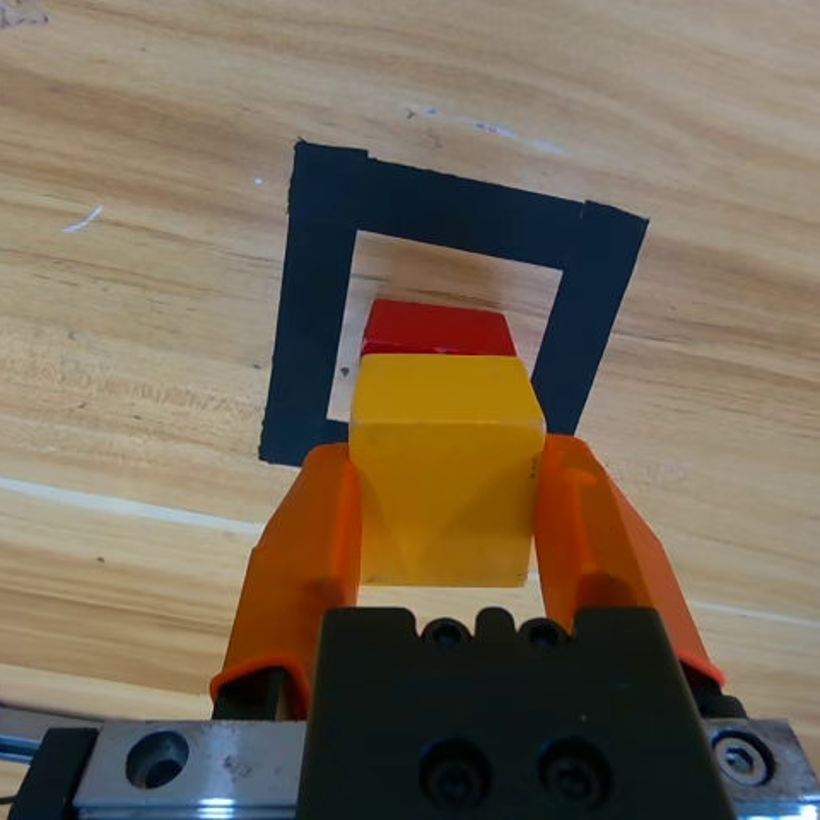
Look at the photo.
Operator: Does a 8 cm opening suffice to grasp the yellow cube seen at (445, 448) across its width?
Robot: Yes.
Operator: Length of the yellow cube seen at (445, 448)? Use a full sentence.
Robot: From one end to the other, the yellow cube seen at (445, 448) is roughly 5.3 cm.
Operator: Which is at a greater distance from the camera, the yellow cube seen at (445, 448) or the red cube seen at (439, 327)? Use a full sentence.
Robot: Given the yellow cube seen at (445, 448) and the red cube seen at (439, 327), the farther one from the lens is the red cube.
